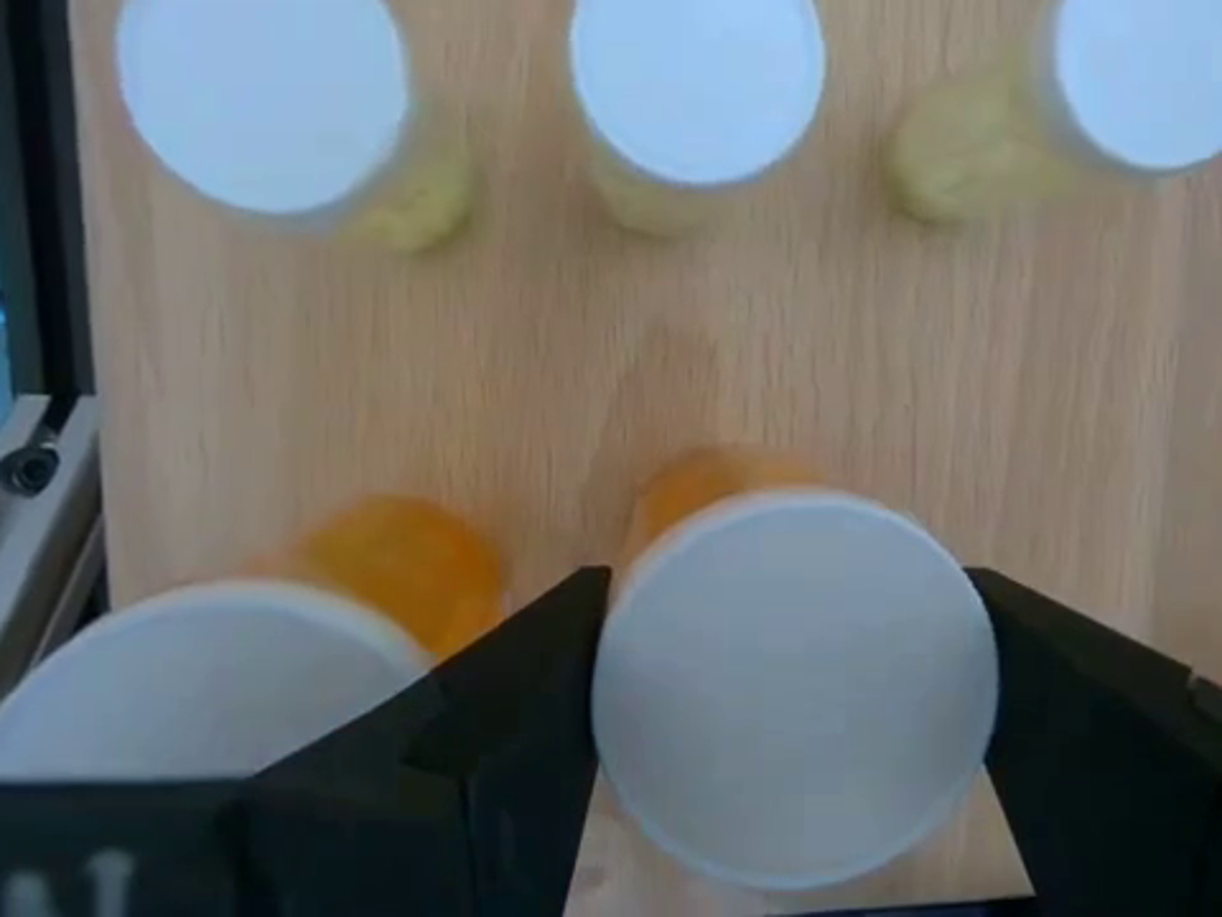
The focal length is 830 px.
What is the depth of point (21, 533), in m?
0.151
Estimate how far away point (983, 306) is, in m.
0.155
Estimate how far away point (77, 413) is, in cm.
17.0
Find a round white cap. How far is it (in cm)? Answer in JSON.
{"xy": [268, 80], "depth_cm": 7.8}
